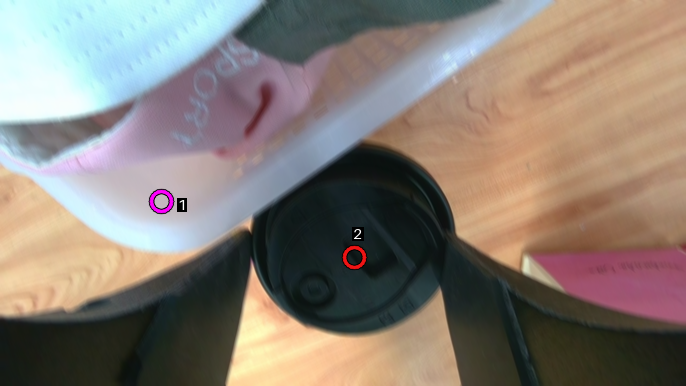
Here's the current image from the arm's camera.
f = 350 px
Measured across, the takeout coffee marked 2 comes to 8.2 cm.
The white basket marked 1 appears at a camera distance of 13.7 cm.
